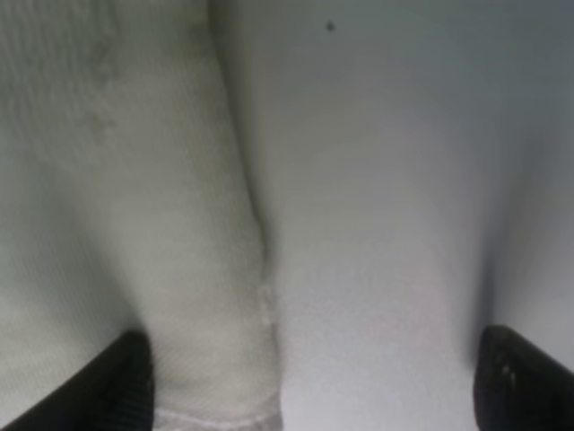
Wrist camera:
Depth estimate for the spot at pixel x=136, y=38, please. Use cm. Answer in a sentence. Relative to the camera, the spot at pixel x=136, y=38 sits at a depth of 9.3 centimetres.
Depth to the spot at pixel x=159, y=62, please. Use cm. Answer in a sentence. Relative to the camera, the spot at pixel x=159, y=62 sits at a depth of 9.4 centimetres.
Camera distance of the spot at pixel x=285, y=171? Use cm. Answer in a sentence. The spot at pixel x=285, y=171 is at a depth of 10.4 centimetres.
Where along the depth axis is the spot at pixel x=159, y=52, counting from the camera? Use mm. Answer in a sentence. From where the picture was taken, the spot at pixel x=159, y=52 is about 94 millimetres away.
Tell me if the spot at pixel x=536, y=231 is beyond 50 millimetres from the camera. Yes.
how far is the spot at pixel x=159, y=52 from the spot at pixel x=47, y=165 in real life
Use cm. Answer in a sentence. From the spot at pixel x=47, y=165 to the spot at pixel x=159, y=52 it is 3.0 centimetres.
